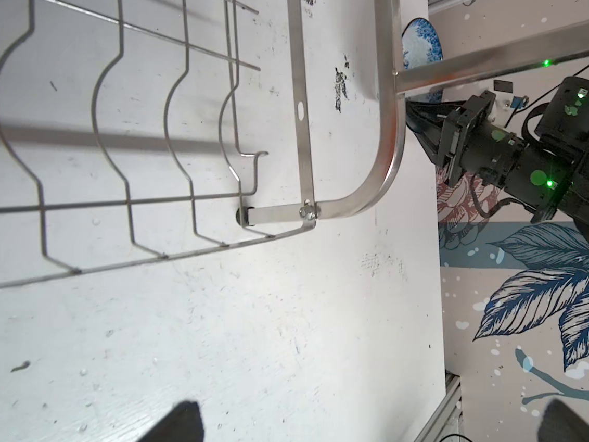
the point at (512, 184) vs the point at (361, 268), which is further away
The point at (361, 268).
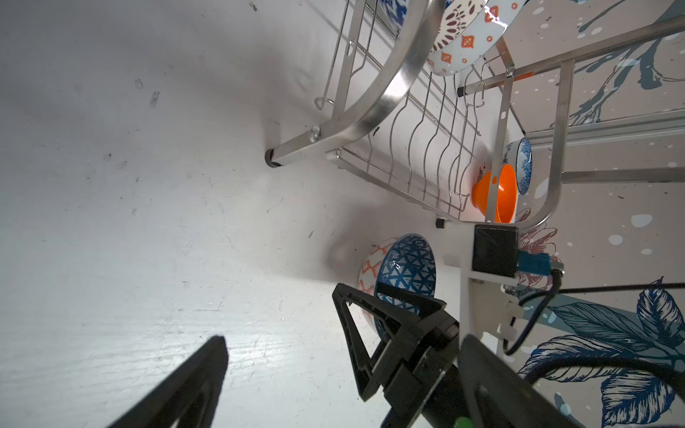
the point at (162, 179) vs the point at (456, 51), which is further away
The point at (456, 51).
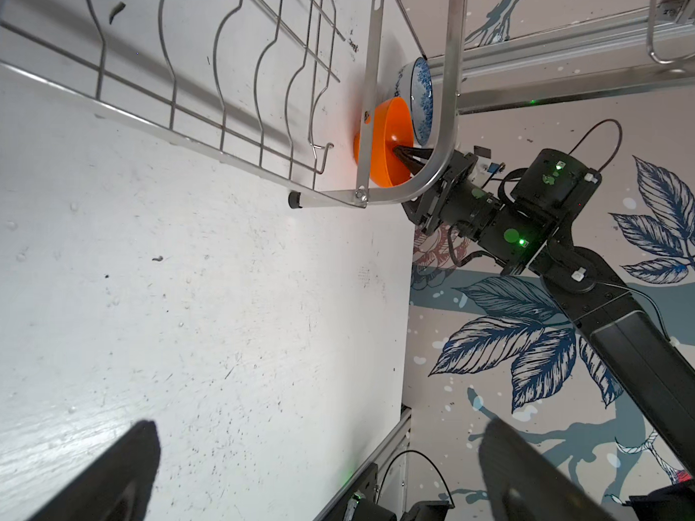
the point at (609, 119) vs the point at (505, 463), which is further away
The point at (609, 119).
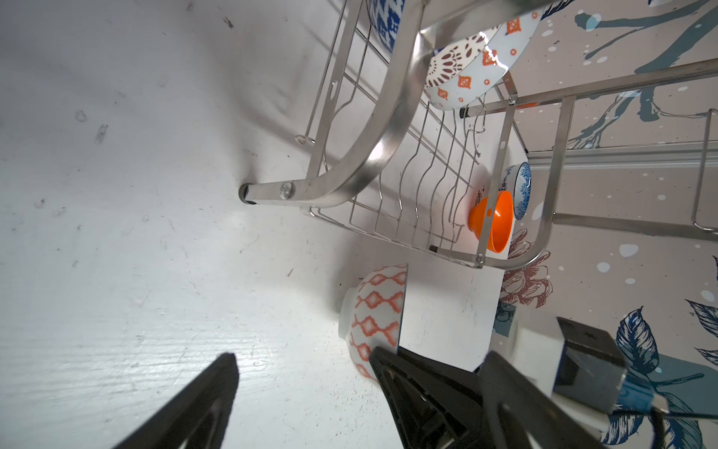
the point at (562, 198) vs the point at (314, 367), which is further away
The point at (562, 198).
